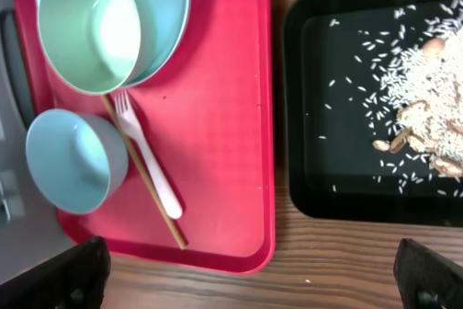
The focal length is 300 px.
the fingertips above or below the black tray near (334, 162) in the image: below
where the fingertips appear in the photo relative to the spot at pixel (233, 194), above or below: below
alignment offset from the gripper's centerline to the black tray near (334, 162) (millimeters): 79 right, 65 down
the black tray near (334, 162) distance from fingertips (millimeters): 210
